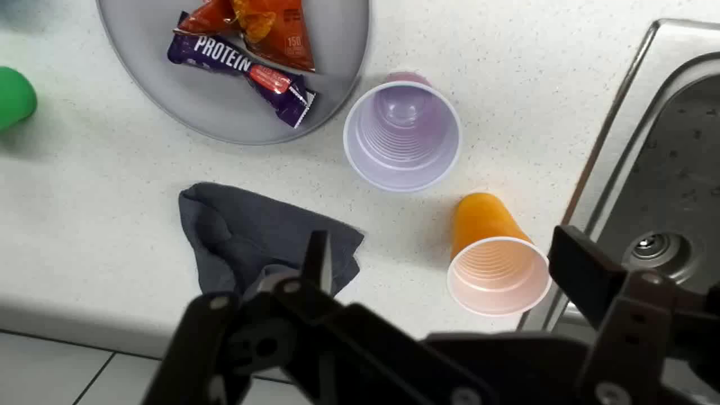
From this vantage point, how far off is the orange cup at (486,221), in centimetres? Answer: 39.0
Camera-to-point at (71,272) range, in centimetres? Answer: 59.5
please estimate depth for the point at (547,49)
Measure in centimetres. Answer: 38.5
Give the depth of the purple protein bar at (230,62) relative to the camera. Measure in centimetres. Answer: 38.9
